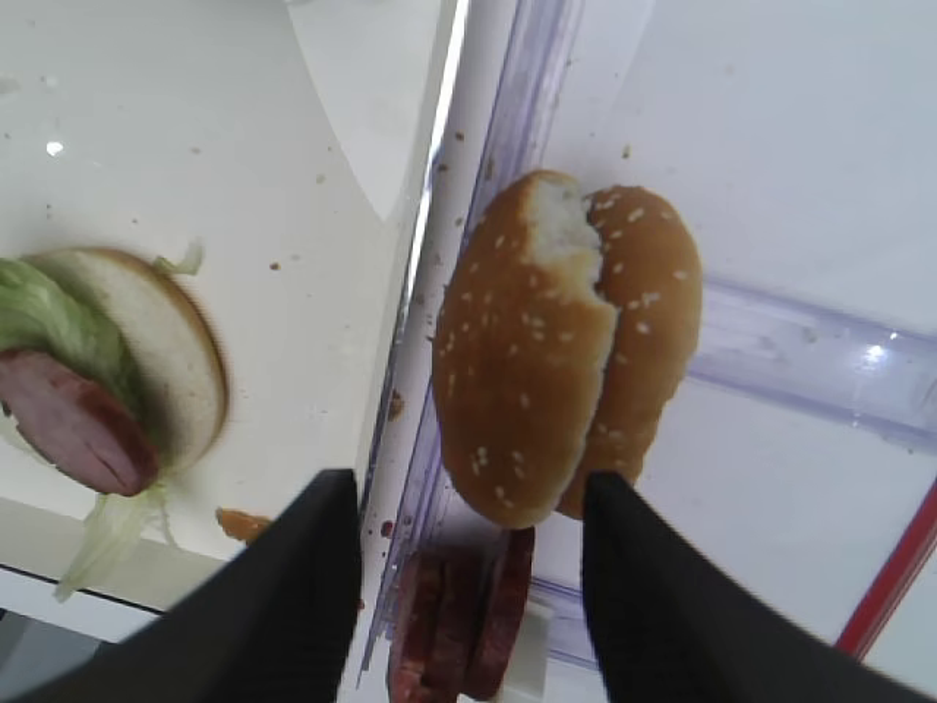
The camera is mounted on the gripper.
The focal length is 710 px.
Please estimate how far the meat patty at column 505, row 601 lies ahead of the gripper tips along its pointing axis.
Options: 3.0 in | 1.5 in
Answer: 3.0 in
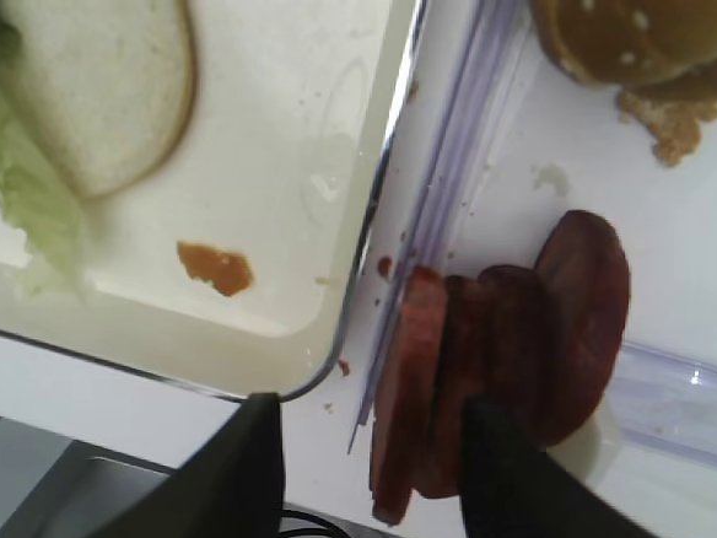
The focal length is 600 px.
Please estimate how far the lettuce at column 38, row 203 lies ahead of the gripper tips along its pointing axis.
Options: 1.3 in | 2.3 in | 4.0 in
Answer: 2.3 in
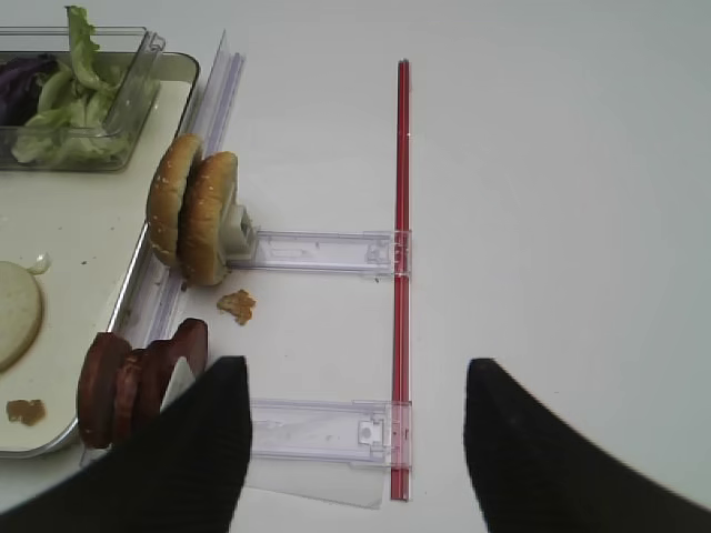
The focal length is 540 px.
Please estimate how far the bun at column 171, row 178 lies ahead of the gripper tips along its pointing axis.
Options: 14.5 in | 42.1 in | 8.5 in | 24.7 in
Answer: 8.5 in
